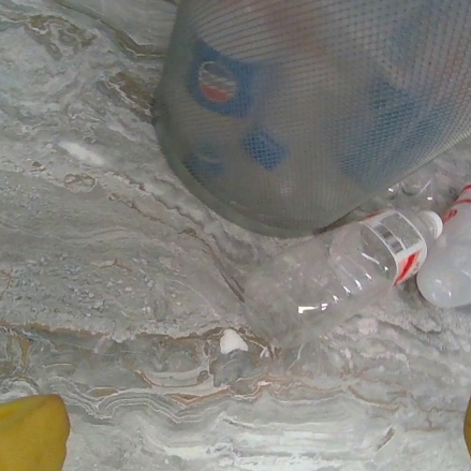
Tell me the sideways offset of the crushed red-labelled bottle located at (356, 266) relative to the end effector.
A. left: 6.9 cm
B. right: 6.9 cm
B. right: 6.9 cm
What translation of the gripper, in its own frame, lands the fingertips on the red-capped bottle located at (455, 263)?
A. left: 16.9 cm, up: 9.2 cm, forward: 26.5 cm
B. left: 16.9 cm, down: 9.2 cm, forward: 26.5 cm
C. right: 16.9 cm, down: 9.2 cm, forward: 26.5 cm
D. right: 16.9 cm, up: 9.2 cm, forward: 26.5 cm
C. right: 16.9 cm, down: 9.2 cm, forward: 26.5 cm
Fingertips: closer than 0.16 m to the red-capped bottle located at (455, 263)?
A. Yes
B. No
B. No
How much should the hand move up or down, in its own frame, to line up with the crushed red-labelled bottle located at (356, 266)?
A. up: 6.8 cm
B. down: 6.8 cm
B. down: 6.8 cm
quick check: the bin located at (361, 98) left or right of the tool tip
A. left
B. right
B. right
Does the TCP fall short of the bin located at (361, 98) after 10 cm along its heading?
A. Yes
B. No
A. Yes
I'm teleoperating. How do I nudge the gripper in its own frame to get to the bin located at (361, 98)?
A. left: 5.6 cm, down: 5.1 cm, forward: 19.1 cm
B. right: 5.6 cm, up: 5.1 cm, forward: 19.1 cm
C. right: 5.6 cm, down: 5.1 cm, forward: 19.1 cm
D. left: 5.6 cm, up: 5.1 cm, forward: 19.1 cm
B. right: 5.6 cm, up: 5.1 cm, forward: 19.1 cm
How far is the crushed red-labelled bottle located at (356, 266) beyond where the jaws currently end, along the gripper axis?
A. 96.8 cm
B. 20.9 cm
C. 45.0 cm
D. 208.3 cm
B. 20.9 cm
